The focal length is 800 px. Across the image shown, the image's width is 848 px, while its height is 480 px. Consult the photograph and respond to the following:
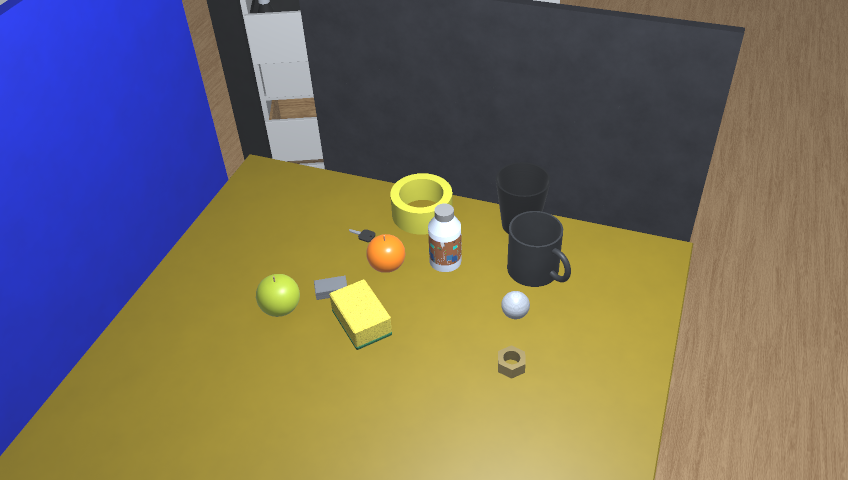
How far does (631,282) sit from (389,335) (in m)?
0.39

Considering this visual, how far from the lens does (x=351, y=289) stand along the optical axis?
122.5 centimetres

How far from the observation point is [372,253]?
4.175 feet

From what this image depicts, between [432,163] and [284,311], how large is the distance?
693 millimetres

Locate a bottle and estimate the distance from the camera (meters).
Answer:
[444, 239], 1.252 meters

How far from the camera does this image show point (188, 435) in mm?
1094

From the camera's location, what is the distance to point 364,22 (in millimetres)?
1618

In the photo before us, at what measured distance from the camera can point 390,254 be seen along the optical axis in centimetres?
126.7

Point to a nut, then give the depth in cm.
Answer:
(511,355), 116.1 cm

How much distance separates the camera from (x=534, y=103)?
160.8 centimetres

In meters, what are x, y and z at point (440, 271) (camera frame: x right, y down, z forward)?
(0.027, 0.051, 1.303)

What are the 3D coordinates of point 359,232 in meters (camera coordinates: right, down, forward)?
(-0.110, -0.013, 1.374)

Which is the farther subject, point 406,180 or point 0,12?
point 406,180

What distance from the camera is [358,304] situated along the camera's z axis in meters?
1.20

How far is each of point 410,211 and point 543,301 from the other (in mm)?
269

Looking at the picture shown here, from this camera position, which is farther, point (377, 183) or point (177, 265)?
point (377, 183)

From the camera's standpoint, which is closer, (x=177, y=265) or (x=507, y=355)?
(x=507, y=355)

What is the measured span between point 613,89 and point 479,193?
41.5 centimetres

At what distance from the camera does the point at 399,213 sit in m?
1.36
